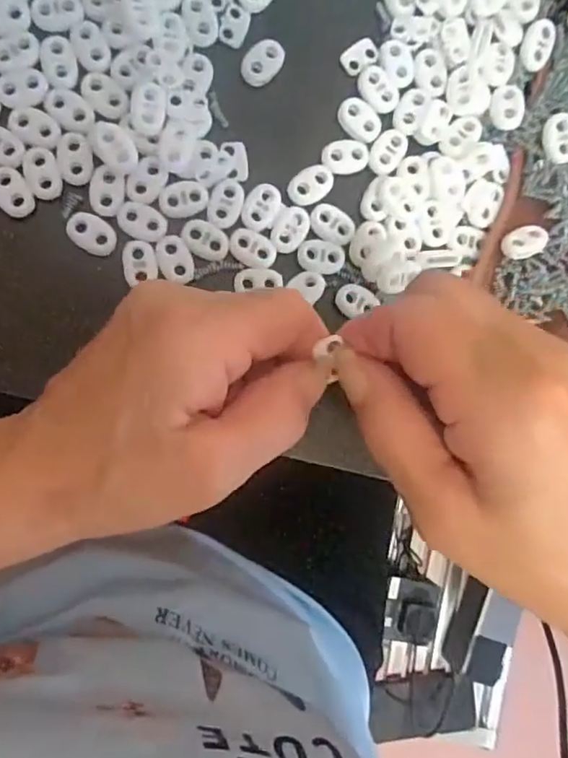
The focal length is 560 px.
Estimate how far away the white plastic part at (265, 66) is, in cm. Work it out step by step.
Edges: (278, 42), (245, 82)
Real size ≈ 2.4 cm
Size in the image = √((278 − 245)² + (82 − 42)²) = 52 px
Depth = focal length × real size / size in the image = 560 × 2.4 / 52 = 25.8 cm
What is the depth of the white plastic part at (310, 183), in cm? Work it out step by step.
Edges: (292, 202), (328, 169)
Real size ≈ 2.3 cm
Size in the image = √((328 − 292)² + (202 − 169)²) = 49 px
Depth = focal length × real size / size in the image = 560 × 2.3 / 49 = 26.3 cm
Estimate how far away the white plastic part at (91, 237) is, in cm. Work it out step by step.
Edges: (68, 219), (115, 248)
Real size ≈ 2.4 cm
Size in the image = √((115 − 68)² + (248 − 219)²) = 55 px
Depth = focal length × real size / size in the image = 560 × 2.4 / 55 = 24.4 cm
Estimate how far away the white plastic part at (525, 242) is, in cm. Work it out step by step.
Edges: (501, 253), (548, 232)
Real size ≈ 2.4 cm
Size in the image = √((548 − 501)² + (253 − 232)²) = 51 px
Depth = focal length × real size / size in the image = 560 × 2.4 / 51 = 26.4 cm
